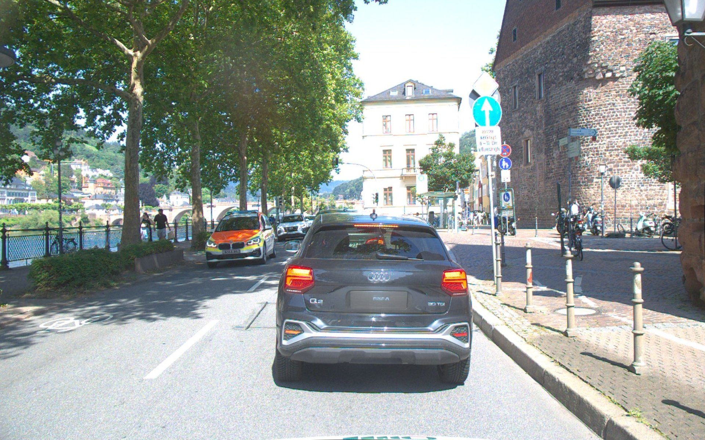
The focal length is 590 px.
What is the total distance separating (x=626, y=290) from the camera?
9574 millimetres

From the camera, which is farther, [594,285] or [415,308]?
[594,285]

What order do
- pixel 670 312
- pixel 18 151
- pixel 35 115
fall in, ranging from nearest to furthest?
pixel 670 312 < pixel 18 151 < pixel 35 115

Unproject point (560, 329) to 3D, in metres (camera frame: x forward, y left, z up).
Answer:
(6.82, -2.33, -1.24)

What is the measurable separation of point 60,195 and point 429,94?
2139 inches

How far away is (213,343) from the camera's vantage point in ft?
23.0

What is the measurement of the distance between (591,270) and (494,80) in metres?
4.88

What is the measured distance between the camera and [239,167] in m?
48.3

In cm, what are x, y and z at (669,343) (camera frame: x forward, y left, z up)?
(594, -311, -121)

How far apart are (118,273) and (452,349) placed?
1213 cm

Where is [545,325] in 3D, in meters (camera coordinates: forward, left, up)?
(7.01, -2.21, -1.23)

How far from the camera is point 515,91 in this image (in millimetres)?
51652

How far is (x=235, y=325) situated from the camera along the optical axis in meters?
8.10

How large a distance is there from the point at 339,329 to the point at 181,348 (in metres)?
2.59

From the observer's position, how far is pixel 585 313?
7825mm

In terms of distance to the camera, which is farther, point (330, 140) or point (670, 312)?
point (330, 140)

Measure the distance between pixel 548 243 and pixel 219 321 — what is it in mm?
17845

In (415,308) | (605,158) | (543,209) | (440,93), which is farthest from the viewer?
(440,93)

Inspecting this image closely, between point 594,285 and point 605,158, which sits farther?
point 605,158

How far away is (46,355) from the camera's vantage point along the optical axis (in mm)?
6849

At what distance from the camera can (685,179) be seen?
8.02 meters

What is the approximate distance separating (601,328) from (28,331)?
25.3 ft

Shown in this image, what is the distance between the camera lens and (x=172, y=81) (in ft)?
73.2
